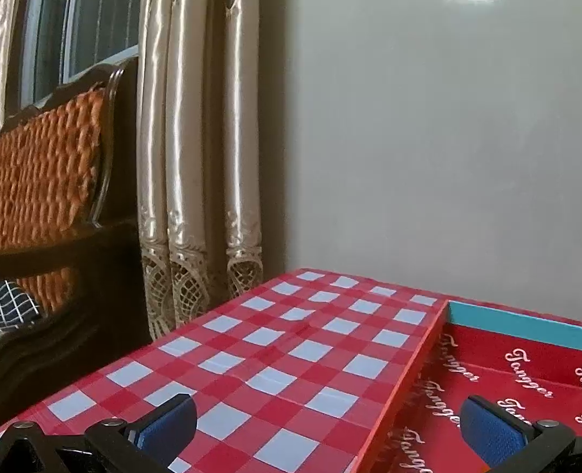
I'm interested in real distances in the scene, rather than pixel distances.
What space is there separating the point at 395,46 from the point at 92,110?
1.881 ft

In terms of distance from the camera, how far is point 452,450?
218mm

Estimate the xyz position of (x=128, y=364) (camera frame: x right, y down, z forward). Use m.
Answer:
(-0.151, 0.111, 0.335)

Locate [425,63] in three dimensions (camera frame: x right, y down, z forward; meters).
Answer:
(0.183, -0.254, 0.519)

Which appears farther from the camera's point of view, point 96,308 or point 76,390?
point 96,308

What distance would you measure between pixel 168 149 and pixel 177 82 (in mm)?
104

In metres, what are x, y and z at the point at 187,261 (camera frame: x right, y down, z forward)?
(-0.159, 0.036, 0.605)

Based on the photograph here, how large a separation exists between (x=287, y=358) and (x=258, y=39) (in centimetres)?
49.3

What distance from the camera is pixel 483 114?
48.8 centimetres

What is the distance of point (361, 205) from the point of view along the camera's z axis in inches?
23.94

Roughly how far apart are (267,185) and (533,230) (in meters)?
0.43

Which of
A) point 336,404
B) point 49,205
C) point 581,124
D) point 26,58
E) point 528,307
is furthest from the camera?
point 26,58

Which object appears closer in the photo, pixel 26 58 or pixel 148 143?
pixel 148 143

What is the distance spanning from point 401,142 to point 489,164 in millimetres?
130

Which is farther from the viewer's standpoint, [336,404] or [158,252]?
[158,252]

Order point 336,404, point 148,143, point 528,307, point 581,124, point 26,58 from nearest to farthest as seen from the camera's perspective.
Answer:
point 336,404 < point 581,124 < point 528,307 < point 148,143 < point 26,58

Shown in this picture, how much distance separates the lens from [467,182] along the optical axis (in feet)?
1.70

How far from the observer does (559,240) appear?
1.491 feet

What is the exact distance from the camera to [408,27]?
52.1 centimetres

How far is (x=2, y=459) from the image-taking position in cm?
6.3

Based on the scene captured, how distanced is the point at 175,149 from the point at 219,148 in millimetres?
78

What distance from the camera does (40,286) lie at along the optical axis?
2.495 ft

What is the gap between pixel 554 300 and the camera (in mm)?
467
